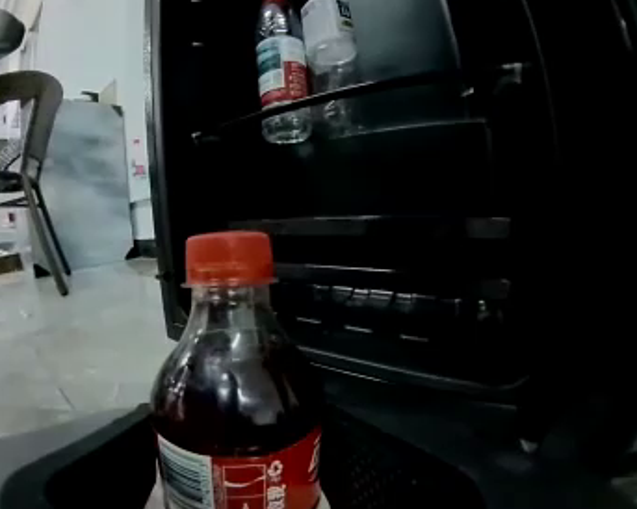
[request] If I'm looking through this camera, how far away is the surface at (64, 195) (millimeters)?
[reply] 932 mm
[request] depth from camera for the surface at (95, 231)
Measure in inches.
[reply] 43 in
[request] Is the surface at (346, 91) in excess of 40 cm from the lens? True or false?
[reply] False
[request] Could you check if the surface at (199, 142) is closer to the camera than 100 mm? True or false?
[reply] False
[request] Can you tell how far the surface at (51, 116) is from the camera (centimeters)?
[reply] 61 cm
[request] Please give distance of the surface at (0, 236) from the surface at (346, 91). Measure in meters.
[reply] 2.07 m
